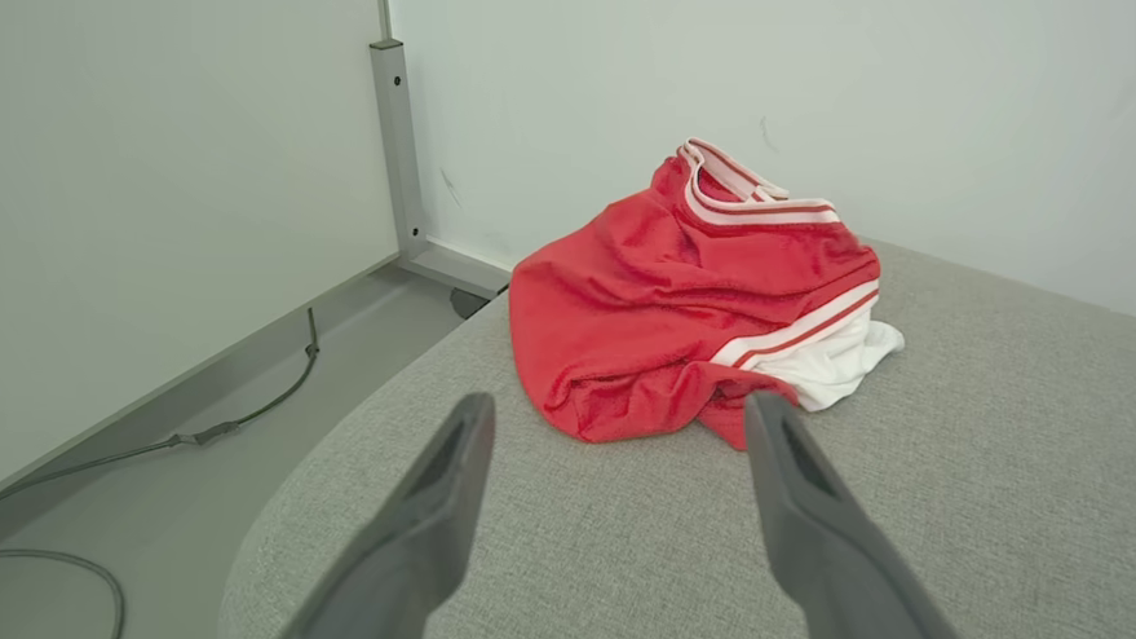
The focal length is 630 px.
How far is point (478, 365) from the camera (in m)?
0.375
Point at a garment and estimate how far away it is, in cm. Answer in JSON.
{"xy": [679, 300], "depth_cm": 34.6}
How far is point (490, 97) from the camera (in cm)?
82.5
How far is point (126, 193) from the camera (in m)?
0.608
